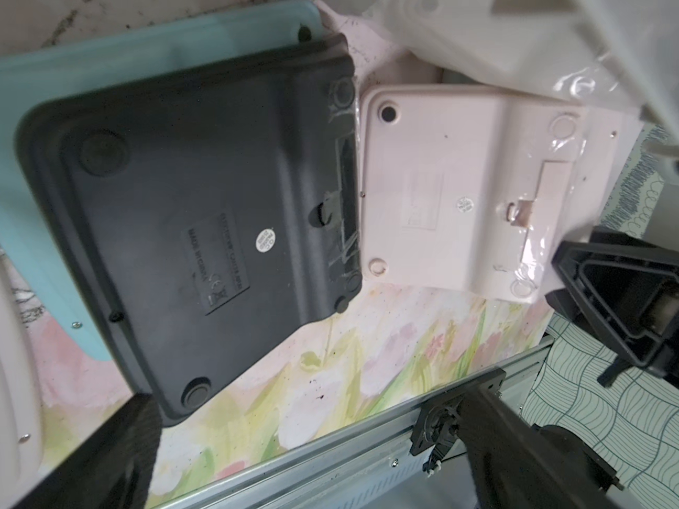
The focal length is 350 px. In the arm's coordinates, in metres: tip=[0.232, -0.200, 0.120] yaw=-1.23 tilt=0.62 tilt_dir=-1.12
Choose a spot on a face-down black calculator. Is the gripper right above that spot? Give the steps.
Face-down black calculator: pixel (195, 211)
Going straight down, the gripper lands at: (230, 305)
Error right in the picture ~ -0.009 m
Error up in the picture ~ 0.039 m
Picture right, in the arm's axes = (cos(yaw), sin(yaw)) = (cos(-1.23), sin(-1.23)) = (0.334, -0.942)
Picture up, in the arm's axes = (-sin(yaw), cos(yaw)) = (0.942, 0.334)
Move = error right * picture right + error up * picture up = -0.009 * (0.334, -0.942) + 0.039 * (0.942, 0.334) = (0.034, 0.022) m
Goal = tip + move = (0.232, -0.200) + (0.034, 0.022) = (0.266, -0.178) m
Distance to move = sqrt(0.034**2 + 0.022**2) = 0.040 m
Lined up (within 0.02 m)? 0.040 >= 0.02, so no
